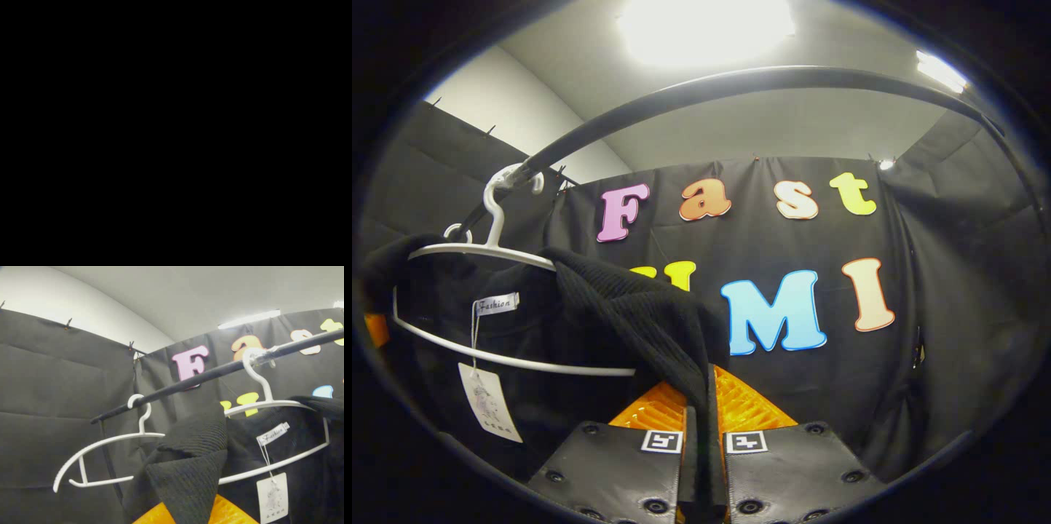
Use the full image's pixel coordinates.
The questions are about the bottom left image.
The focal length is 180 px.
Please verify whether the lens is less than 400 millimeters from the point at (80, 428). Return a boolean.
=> false
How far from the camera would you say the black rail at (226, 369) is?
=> 284 millimeters
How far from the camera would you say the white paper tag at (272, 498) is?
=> 182 millimeters
